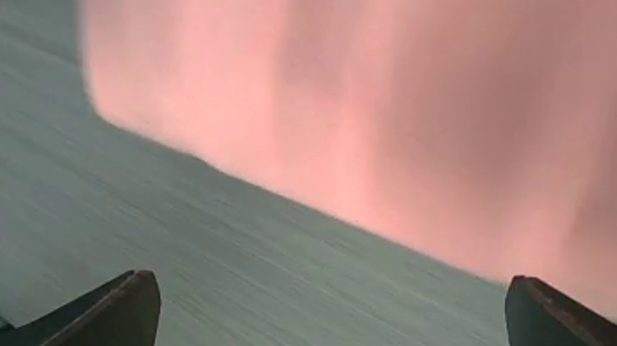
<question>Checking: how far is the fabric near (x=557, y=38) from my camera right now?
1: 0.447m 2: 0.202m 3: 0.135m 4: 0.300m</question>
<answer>2</answer>
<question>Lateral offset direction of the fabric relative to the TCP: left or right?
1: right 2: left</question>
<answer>1</answer>
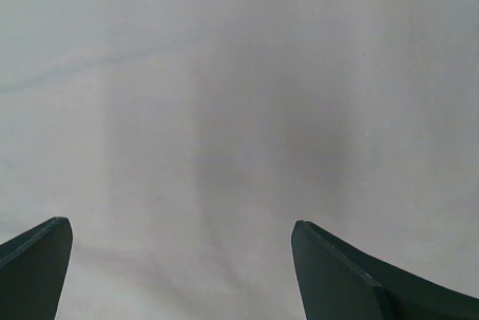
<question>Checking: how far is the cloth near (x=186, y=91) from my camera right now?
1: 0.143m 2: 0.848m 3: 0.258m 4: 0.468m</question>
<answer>3</answer>
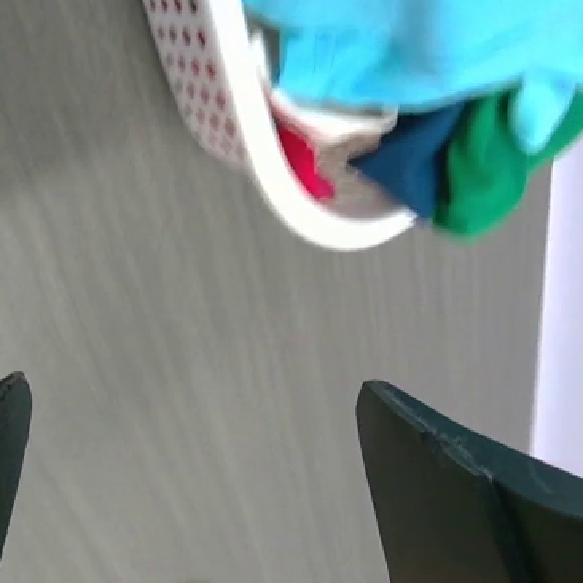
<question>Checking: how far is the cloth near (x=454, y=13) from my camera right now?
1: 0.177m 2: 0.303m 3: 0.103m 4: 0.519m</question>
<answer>1</answer>
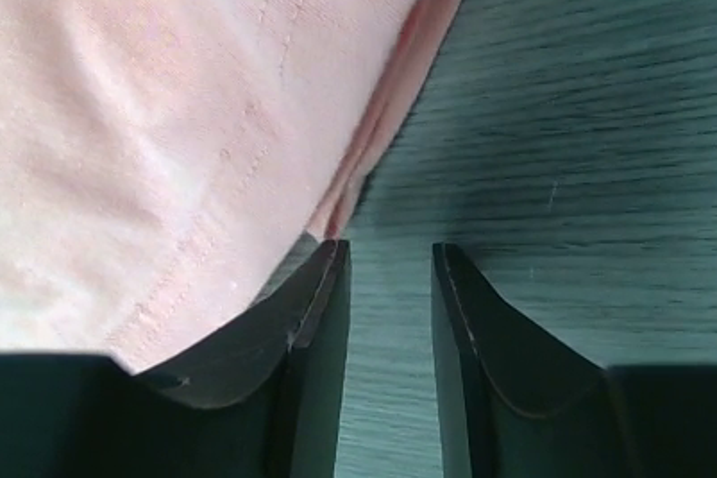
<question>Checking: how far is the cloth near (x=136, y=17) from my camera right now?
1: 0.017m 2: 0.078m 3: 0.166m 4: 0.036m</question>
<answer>3</answer>
